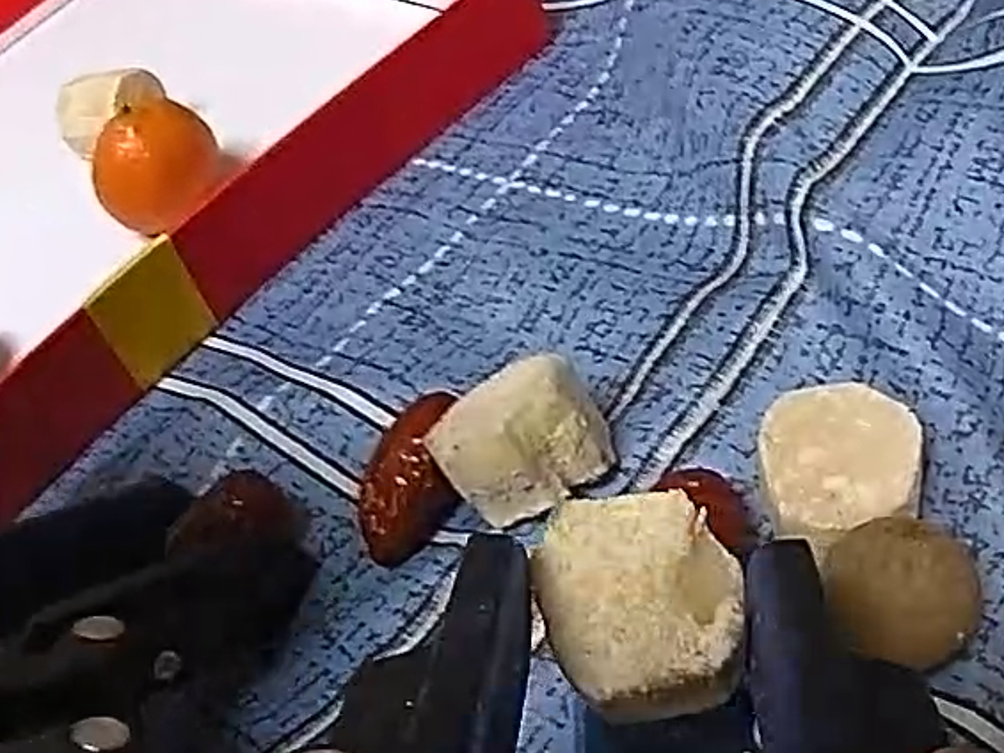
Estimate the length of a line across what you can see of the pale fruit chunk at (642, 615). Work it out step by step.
Actual span ~ 2.5 cm
Edges: (625, 496), (657, 716)
Apparent span = sqrt((657 - 625)**2 + (716 - 496)**2) = 222 px
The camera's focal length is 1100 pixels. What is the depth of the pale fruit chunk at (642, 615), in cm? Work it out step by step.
Distance from the camera = focal length * actual span / apparent span = 1100 * 2.5 / 222 = 12.4 cm
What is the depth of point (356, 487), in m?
0.195
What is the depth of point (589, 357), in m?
0.203
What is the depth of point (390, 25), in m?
0.322
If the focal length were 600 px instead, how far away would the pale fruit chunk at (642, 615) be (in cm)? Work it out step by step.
Distance from the camera = focal length * actual span / apparent span = 600 * 2.5 / 222 = 6.8 cm
